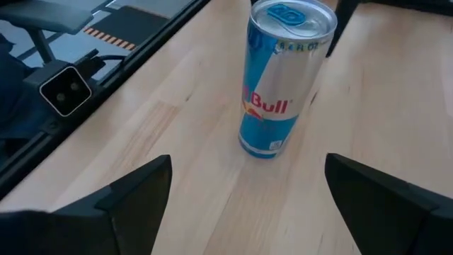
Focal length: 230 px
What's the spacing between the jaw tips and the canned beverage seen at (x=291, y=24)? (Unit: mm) 88 mm
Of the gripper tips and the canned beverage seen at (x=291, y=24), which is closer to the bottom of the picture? the gripper tips
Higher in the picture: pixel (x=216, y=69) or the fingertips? pixel (x=216, y=69)
